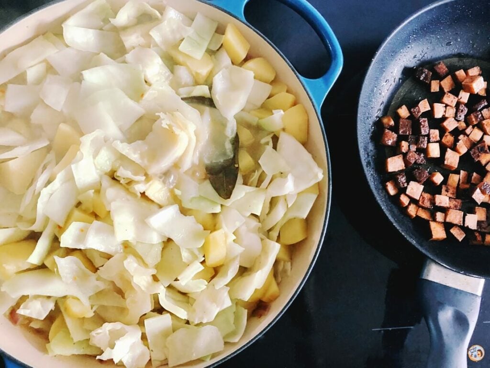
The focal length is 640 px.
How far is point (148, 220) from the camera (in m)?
0.456
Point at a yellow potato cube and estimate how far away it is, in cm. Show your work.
Position in the image: (193, 63)
Edge pixels: (168, 49), (209, 73)
Size in pixels = sqrt((209 - 168)**2 + (73 - 49)**2) = 48 px
True size ~ 3.7 cm
Distance from the camera = focal length * true size / size in pixels = 640 * 3.7 / 48 = 49.3 cm
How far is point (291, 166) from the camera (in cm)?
48.8
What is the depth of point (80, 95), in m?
0.471
